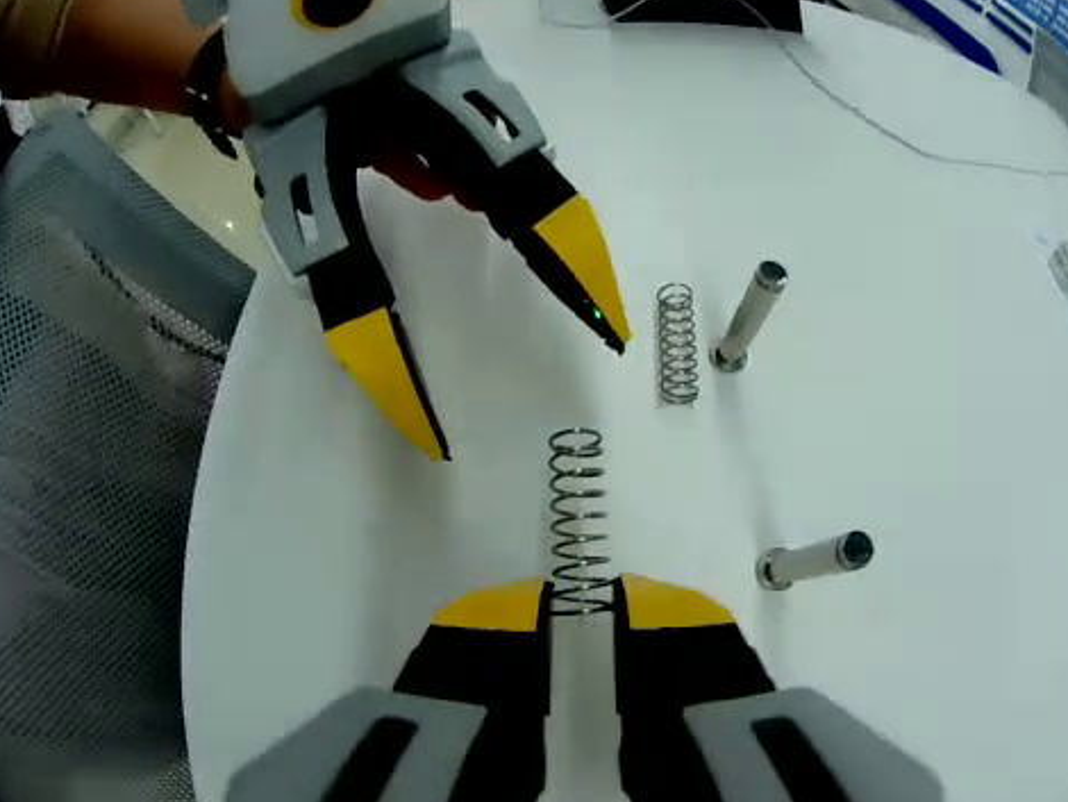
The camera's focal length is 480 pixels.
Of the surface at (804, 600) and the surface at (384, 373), the surface at (384, 373) is higher.
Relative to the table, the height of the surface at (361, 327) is 2.7 inches.
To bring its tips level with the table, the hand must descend 1.4 inches.
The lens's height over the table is 6.9 inches.
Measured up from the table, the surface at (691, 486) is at 0.0 inches.
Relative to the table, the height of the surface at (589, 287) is 2.4 inches.
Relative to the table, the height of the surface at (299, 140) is 3.8 inches.
